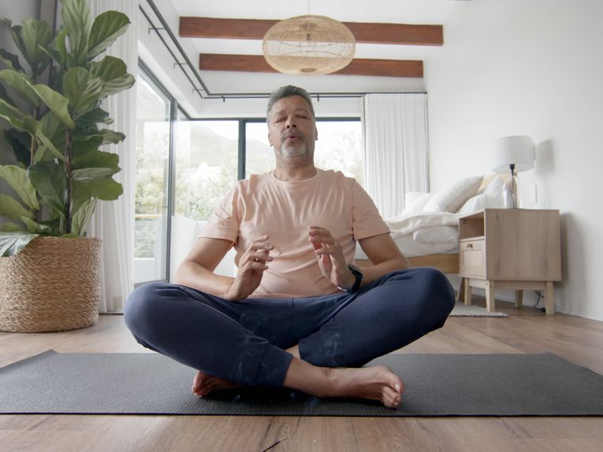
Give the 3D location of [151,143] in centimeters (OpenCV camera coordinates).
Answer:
(-158, -86, 501)

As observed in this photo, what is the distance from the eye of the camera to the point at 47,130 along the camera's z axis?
238 cm

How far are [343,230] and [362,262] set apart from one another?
7.32 feet

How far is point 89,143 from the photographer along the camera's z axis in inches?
97.0

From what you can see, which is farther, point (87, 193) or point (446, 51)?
point (446, 51)

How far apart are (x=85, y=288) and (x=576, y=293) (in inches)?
110

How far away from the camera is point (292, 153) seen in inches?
55.7

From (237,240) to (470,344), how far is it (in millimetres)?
1089

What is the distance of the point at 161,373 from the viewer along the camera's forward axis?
139 centimetres

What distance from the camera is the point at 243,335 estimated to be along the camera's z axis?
1.02 m

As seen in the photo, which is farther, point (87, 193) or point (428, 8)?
point (428, 8)

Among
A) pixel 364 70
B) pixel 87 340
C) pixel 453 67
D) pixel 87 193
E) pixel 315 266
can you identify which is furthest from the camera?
pixel 364 70

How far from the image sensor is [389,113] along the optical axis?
20.2 ft

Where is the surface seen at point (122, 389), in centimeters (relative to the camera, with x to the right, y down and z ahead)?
(-45, 41, 120)

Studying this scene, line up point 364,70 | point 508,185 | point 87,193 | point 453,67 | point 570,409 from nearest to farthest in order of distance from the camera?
point 570,409 < point 87,193 < point 508,185 < point 453,67 < point 364,70

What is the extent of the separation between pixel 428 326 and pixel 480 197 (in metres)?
2.79

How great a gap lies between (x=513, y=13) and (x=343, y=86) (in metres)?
2.79

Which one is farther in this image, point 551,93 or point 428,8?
point 428,8

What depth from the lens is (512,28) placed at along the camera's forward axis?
378 centimetres

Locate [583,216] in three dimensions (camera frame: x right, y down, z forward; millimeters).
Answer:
(1668, -54, 2819)

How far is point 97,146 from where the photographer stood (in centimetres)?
248

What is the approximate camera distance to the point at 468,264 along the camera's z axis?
3.37 m

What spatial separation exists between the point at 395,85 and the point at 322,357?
227 inches
